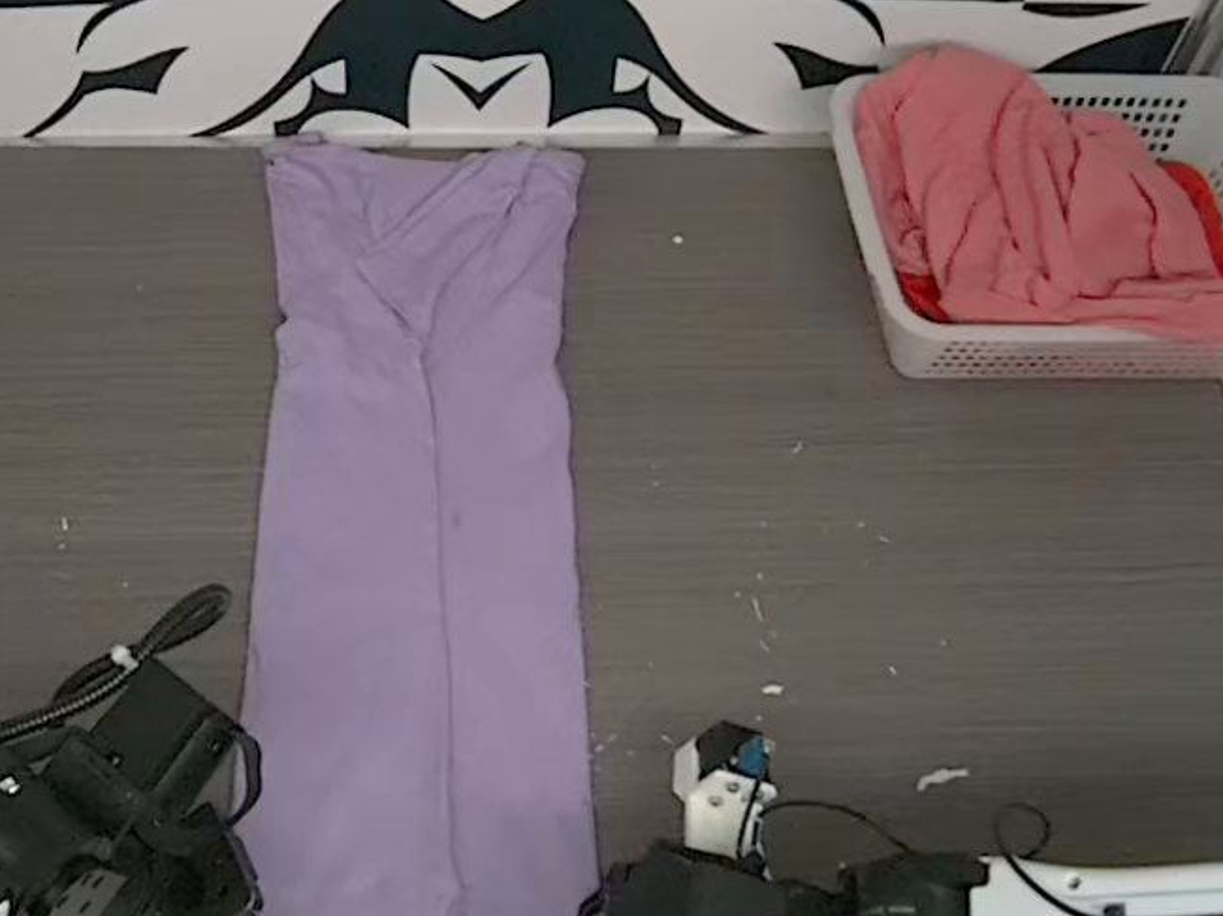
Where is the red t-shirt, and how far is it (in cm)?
(1222, 241), 109.3 cm
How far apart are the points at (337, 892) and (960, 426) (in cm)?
55.2
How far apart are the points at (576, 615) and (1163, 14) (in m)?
0.715
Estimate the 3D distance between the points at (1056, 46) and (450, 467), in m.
0.643
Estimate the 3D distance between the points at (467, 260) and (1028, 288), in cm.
41.8
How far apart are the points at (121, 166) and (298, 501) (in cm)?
37.9
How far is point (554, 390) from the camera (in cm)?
106.1
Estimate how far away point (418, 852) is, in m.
0.849
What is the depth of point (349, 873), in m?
0.839
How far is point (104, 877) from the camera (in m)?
0.623
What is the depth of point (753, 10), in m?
1.184
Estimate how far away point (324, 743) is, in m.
0.890
